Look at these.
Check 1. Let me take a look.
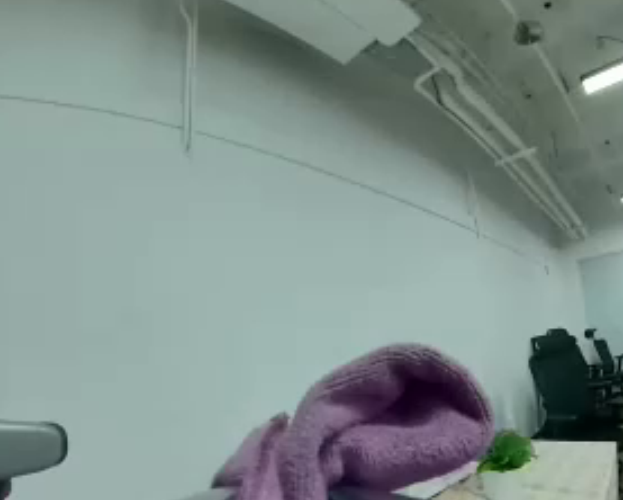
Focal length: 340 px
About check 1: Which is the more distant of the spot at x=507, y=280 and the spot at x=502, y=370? the spot at x=507, y=280
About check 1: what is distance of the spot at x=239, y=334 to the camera 4.2 feet
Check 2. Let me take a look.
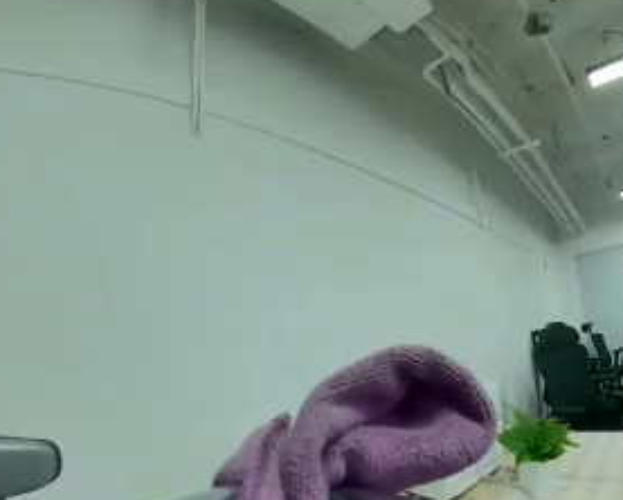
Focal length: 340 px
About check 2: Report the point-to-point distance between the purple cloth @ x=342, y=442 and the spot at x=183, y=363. 3.5 feet
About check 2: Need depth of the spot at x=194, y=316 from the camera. 3.6 feet
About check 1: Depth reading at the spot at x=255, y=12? 5.4 feet
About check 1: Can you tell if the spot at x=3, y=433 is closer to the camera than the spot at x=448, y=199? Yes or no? yes
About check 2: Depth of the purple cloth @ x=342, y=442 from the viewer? 0.3 feet
